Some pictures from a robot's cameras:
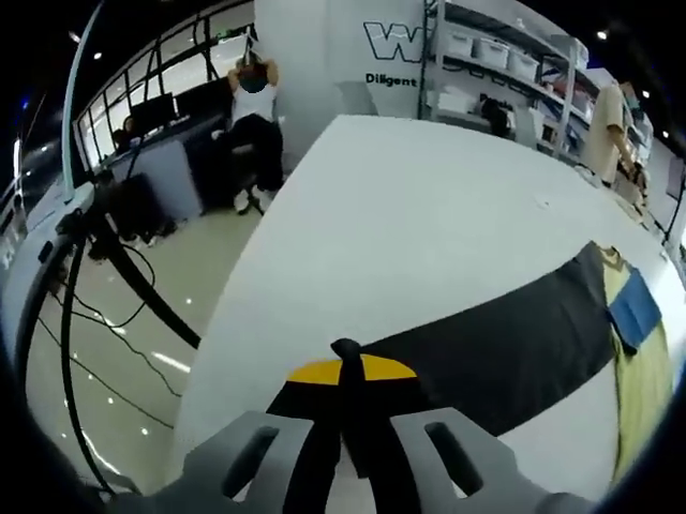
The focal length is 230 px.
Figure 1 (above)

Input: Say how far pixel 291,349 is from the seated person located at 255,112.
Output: Around 184.3 cm.
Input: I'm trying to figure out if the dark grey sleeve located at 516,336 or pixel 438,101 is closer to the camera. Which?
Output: That's the dark grey sleeve located at 516,336.
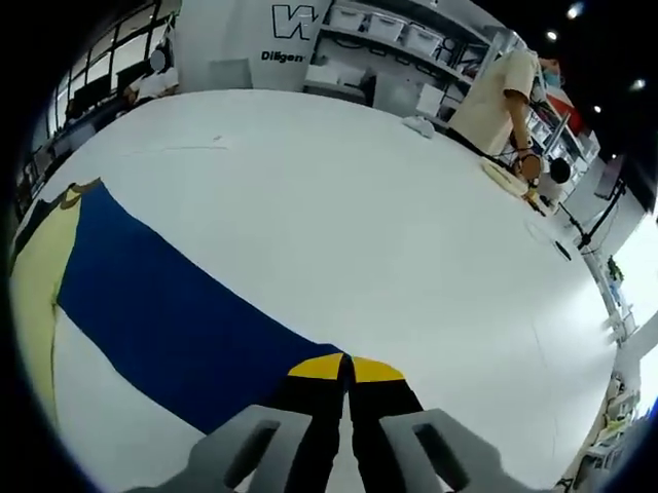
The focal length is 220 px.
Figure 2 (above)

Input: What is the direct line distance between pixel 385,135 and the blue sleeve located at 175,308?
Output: Somewhere around 55.6 cm.
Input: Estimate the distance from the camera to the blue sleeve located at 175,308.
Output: Somewhere near 11.9 cm.
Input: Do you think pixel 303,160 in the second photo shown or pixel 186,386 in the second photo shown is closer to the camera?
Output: Pixel 186,386 in the second photo shown is the nearer one.
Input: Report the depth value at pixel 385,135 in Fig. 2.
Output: Roughly 48.4 cm.
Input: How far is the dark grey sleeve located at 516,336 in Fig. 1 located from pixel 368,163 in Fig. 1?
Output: Roughly 34.5 cm.
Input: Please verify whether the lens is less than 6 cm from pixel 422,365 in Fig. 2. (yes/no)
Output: no
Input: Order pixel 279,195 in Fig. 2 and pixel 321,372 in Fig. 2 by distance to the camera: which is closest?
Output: Pixel 321,372 in Fig. 2.
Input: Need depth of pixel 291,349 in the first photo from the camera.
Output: 14.8 cm, roughly.
